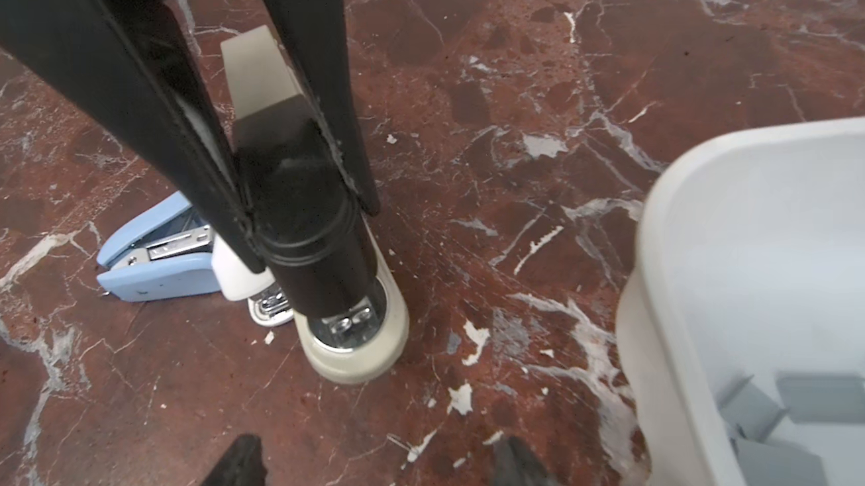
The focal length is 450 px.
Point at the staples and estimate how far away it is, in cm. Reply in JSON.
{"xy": [828, 399], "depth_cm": 15.2}
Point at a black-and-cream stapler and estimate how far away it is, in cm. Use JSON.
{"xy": [330, 282], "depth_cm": 10.8}
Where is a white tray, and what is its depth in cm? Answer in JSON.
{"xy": [647, 282], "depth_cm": 12.0}
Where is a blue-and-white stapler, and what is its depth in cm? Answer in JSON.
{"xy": [158, 261], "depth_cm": 19.3}
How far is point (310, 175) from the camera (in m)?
0.116
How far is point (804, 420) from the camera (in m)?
0.150
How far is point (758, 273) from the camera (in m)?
0.176
